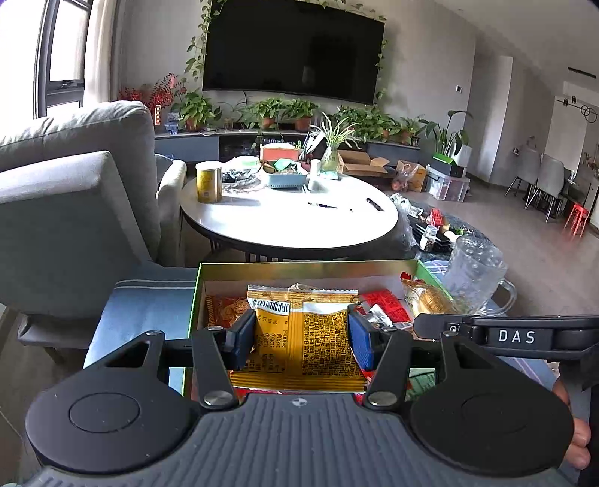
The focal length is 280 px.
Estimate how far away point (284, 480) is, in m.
0.04
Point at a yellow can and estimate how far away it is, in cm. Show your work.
Pixel: (209, 182)
Opposite edges: (195, 182), (222, 182)
Span in the image = 222 - 195 = 27 px
Real span ≈ 7.9 cm
Depth = focal length · real span / span in the image = 280 · 7.9 / 27 = 81.9 cm
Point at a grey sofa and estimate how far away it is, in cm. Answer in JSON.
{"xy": [71, 210], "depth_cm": 28.2}
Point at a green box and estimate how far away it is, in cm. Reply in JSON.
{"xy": [300, 267], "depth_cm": 30.5}
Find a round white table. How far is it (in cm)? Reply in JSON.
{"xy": [288, 217], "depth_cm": 76.0}
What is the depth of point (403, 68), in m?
2.20
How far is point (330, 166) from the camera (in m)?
1.12
